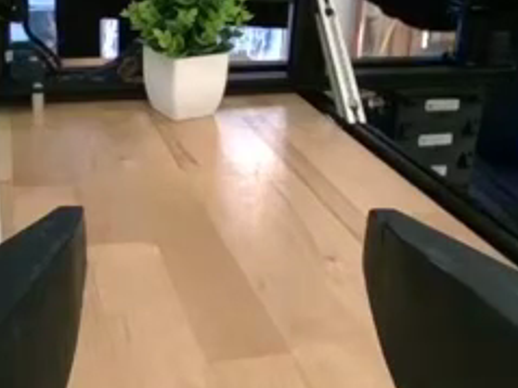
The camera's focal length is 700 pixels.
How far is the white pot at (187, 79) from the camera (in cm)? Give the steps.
Real size ≈ 8.0 cm
Edges: (146, 83), (224, 87)
Apparent size = √((224 - 146)² + (87 - 83)²) = 78 px
Distance = focal length × real size / apparent size = 700 × 8.0 / 78 = 71.8 cm
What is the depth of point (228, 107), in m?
0.767
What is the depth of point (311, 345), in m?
0.387
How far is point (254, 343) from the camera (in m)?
0.388
